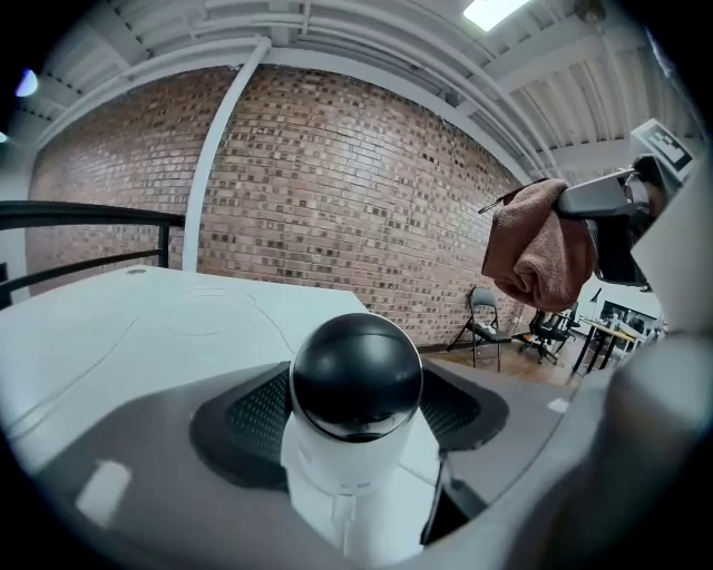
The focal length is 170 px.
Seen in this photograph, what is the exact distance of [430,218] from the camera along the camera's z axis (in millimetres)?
1317

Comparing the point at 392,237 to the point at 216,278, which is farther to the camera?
the point at 392,237

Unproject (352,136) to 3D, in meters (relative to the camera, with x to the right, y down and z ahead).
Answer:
(-0.024, -1.059, 1.007)

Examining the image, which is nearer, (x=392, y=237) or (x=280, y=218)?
(x=280, y=218)

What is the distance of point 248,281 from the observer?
46.6 centimetres

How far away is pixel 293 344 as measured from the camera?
24.4 cm

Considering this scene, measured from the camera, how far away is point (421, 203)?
126.3 centimetres

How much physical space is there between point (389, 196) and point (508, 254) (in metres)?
1.229

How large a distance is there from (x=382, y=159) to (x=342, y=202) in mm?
470

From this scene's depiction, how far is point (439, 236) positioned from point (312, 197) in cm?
109.6

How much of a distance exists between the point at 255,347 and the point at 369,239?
111.4 centimetres

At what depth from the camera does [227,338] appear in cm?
20.9

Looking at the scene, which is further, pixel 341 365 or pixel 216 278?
pixel 216 278

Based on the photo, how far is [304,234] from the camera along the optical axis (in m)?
1.093

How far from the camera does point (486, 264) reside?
0.150 metres

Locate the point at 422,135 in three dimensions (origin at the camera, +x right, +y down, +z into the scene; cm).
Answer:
(57.6, -125.9, 112.5)

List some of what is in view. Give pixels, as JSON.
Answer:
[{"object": "cloth", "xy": [540, 244]}]

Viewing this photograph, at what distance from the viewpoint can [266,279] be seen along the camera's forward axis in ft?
3.576
